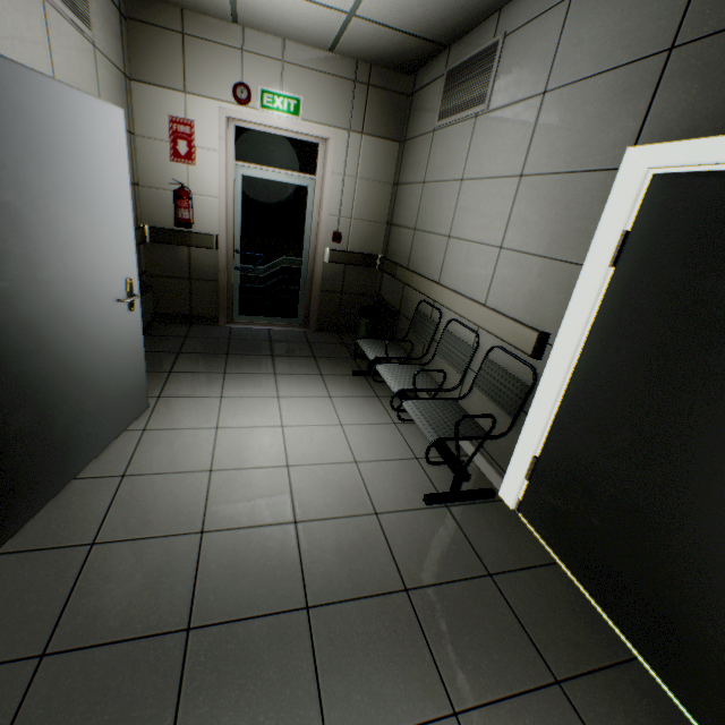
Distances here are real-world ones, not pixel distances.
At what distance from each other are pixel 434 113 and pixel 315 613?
14.5 ft

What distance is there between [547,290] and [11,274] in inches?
109

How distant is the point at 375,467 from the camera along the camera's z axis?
268cm

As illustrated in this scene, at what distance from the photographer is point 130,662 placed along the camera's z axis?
139cm

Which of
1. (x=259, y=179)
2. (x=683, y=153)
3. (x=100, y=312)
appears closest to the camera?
(x=683, y=153)

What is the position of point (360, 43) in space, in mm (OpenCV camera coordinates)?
(-17, -3276, 3725)

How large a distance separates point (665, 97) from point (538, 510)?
2236mm

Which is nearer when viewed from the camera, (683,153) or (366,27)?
(683,153)

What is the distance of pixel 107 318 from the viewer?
2.23 meters

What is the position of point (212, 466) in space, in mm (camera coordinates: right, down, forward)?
(-1009, 697, 2438)

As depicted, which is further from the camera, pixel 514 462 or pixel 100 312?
pixel 514 462

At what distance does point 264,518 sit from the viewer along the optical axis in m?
2.11

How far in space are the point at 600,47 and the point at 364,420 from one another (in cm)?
289

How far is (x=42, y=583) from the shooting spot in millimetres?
1601

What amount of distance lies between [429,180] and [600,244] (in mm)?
2388

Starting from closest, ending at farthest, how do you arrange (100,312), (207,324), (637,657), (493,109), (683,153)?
(683,153) < (637,657) < (100,312) < (493,109) < (207,324)

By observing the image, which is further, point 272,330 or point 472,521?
point 272,330

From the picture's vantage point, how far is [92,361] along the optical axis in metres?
2.15

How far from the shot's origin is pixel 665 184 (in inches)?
63.7

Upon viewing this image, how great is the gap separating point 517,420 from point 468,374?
0.66 metres

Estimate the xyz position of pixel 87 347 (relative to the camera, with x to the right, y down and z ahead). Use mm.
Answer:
(-1585, -88, 2092)

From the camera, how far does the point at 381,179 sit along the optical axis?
477 cm

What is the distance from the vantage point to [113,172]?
6.94 feet
